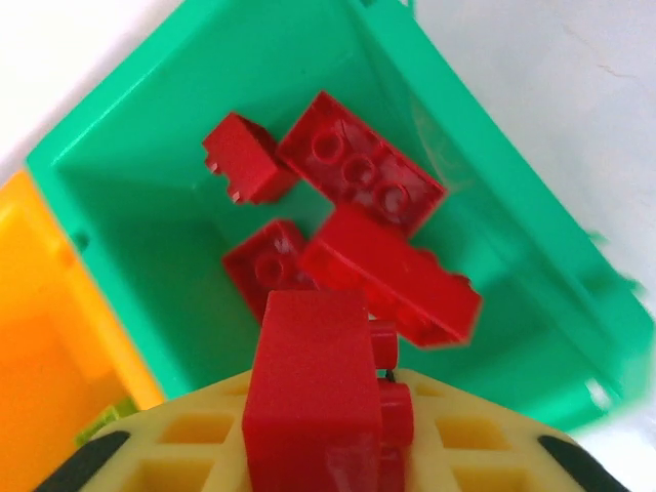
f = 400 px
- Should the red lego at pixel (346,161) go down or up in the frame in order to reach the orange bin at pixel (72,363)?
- Down.
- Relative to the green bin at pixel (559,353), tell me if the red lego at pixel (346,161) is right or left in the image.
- Left.
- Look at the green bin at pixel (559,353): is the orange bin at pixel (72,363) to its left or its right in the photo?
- Left.
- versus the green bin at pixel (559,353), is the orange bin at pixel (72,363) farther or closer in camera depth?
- Farther.
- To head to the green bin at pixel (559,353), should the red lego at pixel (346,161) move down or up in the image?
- Down.
